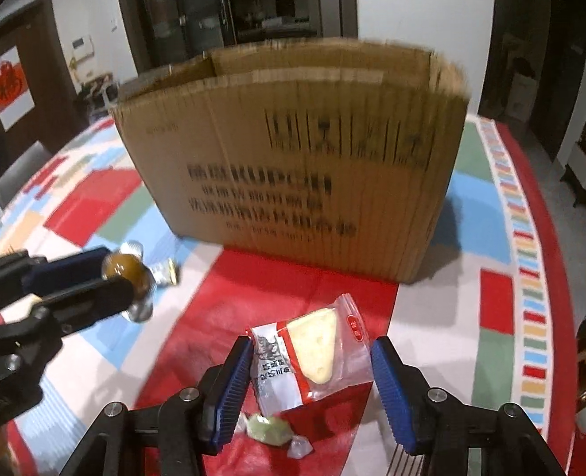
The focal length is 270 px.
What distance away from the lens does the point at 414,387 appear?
72 mm

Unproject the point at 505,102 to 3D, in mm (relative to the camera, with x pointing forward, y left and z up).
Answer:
(2168, -2395, 1683)

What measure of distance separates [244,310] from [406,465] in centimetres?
16.0

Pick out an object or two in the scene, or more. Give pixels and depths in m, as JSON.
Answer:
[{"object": "green candy", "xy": [269, 428], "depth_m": 0.133}, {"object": "cheese wedge packet", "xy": [311, 353], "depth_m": 0.107}]

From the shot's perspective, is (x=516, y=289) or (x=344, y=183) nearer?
(x=344, y=183)

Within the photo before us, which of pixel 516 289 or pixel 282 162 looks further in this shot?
pixel 516 289

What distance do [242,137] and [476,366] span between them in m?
0.21

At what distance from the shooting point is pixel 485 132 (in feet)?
1.23

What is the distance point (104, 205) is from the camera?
351 millimetres

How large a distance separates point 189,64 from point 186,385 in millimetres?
287

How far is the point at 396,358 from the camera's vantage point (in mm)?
89

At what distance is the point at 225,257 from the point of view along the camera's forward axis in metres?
0.24

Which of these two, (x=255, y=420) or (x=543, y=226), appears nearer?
(x=255, y=420)

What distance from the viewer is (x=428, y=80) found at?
0.631ft

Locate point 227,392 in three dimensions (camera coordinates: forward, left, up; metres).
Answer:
(0.075, 0.022, -0.048)

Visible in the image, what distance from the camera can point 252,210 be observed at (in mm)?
191

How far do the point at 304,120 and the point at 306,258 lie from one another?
0.12m

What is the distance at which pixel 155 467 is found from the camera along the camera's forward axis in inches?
4.73
